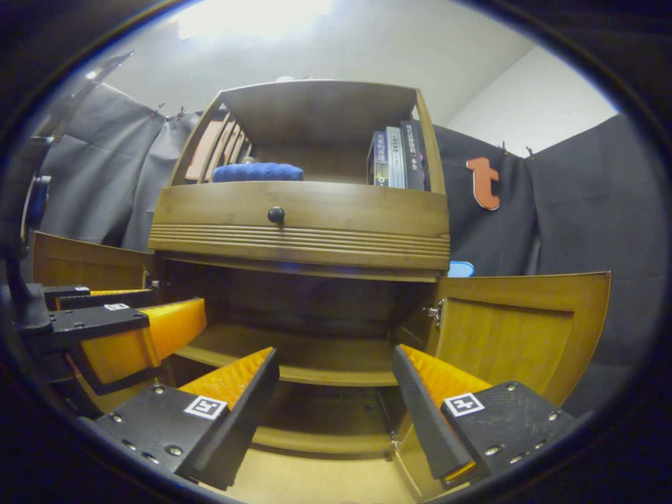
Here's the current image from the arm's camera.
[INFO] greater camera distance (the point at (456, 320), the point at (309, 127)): The point at (309, 127)
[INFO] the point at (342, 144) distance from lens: 648 millimetres
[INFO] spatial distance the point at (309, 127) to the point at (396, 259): 546 millimetres
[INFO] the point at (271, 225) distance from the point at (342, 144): 495 millimetres
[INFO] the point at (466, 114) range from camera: 1916 millimetres
